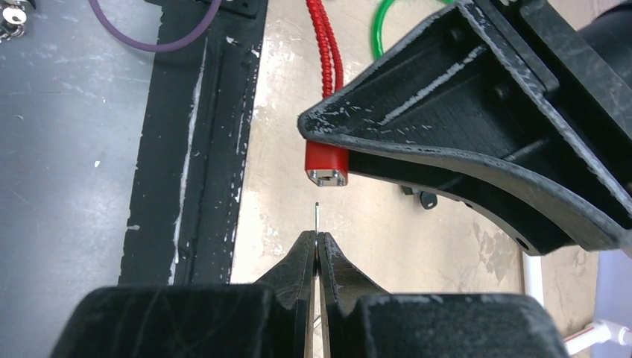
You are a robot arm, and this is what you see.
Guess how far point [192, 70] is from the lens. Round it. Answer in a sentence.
Relative to the camera, point [192, 70] sits at a depth of 35 cm.
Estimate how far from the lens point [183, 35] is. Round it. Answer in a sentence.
Looking through the camera, point [183, 35] is about 35 cm away.
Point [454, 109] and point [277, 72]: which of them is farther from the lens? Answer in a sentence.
As for point [454, 109] and point [277, 72], the farther away is point [277, 72].
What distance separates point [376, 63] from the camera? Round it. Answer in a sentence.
Measured from the camera, point [376, 63] is 14 cm away.
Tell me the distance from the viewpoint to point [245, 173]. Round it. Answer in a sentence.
The z-distance from the camera to point [245, 173] is 38 cm.
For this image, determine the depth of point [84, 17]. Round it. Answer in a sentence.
The z-distance from the camera to point [84, 17] is 32 cm.
